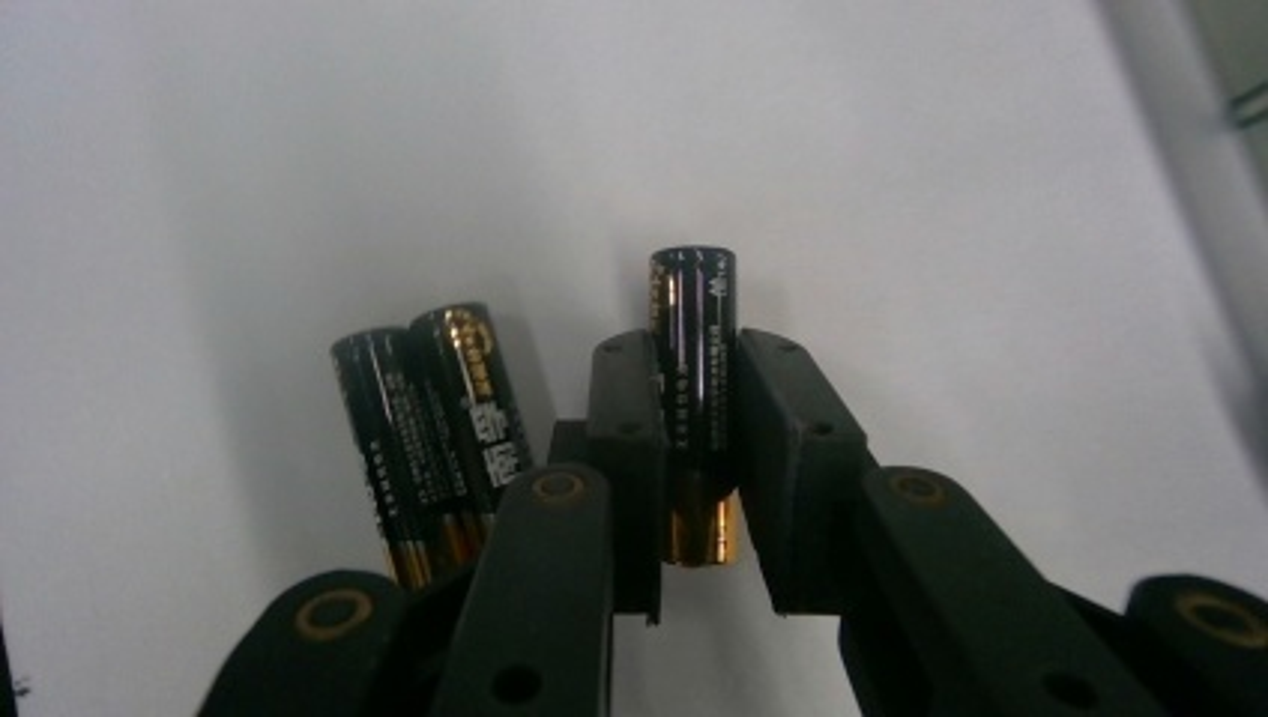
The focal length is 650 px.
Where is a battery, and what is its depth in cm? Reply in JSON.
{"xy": [692, 270], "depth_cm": 9.1}
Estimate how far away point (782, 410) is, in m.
0.076
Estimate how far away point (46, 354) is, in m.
0.125
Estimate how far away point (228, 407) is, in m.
0.123
